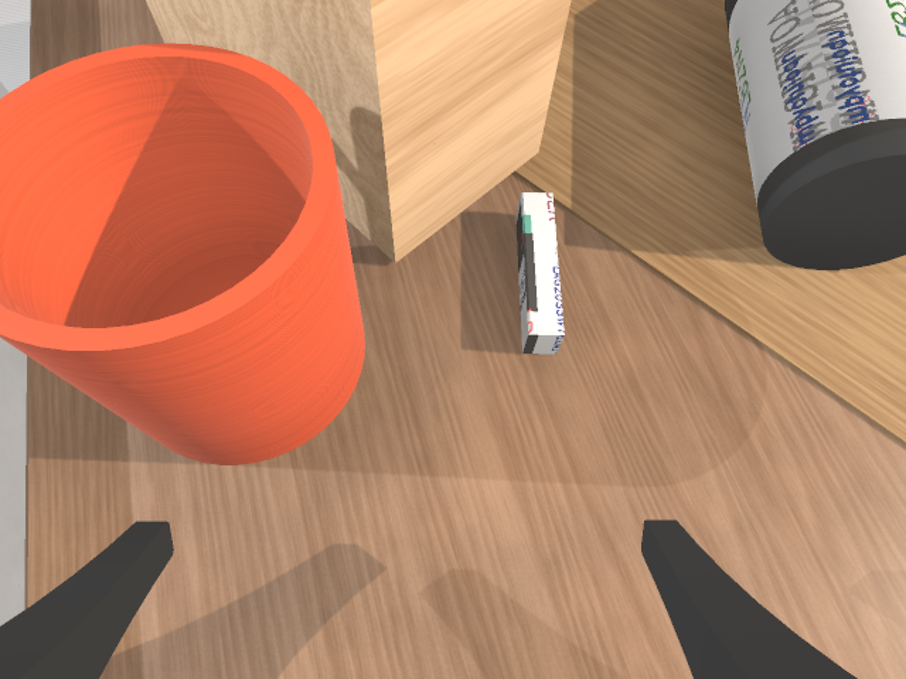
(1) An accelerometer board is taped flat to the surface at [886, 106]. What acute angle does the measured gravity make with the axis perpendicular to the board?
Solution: approximately 13°
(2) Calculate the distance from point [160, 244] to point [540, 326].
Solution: approximately 13 cm
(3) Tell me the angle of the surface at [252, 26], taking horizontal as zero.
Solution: approximately 90°
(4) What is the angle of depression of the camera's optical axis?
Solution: approximately 63°
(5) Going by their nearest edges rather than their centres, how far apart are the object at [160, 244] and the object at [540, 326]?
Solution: approximately 6 cm
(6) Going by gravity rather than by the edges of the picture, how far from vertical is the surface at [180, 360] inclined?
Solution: approximately 1°
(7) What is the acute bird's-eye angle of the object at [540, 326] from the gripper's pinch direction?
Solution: approximately 89°
